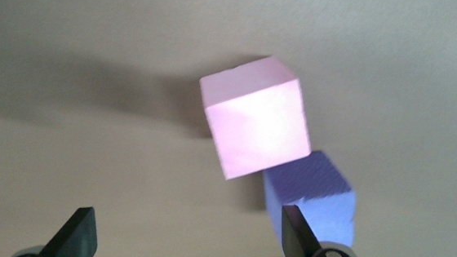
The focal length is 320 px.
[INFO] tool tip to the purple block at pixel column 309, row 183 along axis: 4 inches
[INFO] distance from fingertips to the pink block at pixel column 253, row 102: 3 inches
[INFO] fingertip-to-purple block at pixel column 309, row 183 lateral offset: 4 inches to the right
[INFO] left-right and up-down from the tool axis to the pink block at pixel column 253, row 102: 1 inch to the right / 2 inches up
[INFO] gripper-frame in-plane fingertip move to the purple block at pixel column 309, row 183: 4 inches to the right / 1 inch down
